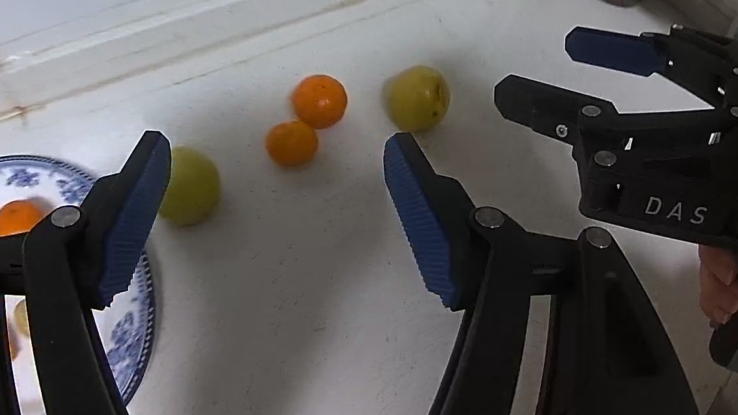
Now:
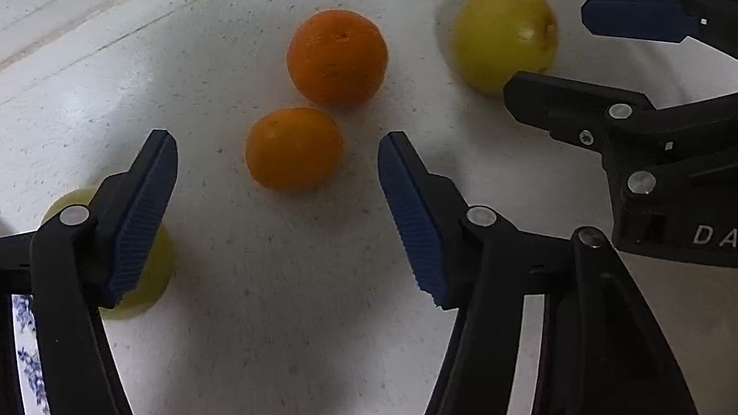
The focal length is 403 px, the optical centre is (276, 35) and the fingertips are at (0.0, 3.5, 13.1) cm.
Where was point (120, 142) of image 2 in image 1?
[187, 137]
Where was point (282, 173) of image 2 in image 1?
[285, 151]
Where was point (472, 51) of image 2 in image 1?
[396, 104]
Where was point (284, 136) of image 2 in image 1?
[287, 133]
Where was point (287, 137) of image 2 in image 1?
[288, 134]
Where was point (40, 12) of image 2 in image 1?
[135, 54]
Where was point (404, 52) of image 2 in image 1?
[357, 104]
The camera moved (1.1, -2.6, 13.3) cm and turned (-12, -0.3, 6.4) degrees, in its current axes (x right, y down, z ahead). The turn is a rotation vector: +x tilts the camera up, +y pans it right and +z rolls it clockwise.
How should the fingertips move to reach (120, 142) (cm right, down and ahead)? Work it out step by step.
Match in image 1: (187, 137)
Lens distortion: noticeable, but triangulation still works here
Corrected for the turn = (187, 137) rotated by (12, 0.3, -6.4) degrees = (199, 59)
Disparity in y = 59 - 142 = -83 px
Pixels from centre = 59 - 35 = 24 px
Depth = (focal length * move down - pixels from centre * move ahead) / disparity = (403 * (-2.6) - 24 * 13.3) / (-83) = (-1047.8 - 319.2) / (-83) = -1367 / (-83) = 16.5 cm
Right of the camera: about -6.9 cm
Down from the camera: about 4.8 cm
Offset = (right, down, depth) - fingertips = (-6.9, 4.8, 16.5) - (0.0, 3.5, 13.1) = (-6.9, 1.3, 3.4) cm
If I closed now, would that point be between the fingertips? no
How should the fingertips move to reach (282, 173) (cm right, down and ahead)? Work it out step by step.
Match in image 1: (285, 151)
Lens distortion: small
Corrected for the turn = (285, 151) rotated by (12, 0.3, -6.4) degrees = (295, 62)
Disparity in y = 62 - 173 = -111 px
Pixels from centre = 62 - 35 = 27 px
Depth = (focal length * move down - pixels from centre * move ahead) / disparity = (403 * (-2.6) - 27 * 13.3) / (-111) = (-1047.8 - 359.1) / (-111) = -1406.9 / (-111) = 12.7 cm
Right of the camera: about 0.2 cm
Down from the camera: about 4.6 cm
Offset = (right, down, depth) - fingertips = (0.2, 4.6, 12.7) - (0.0, 3.5, 13.1) = (0.2, 1.1, -0.4) cm
If I closed now, would that point be between the fingertips? yes
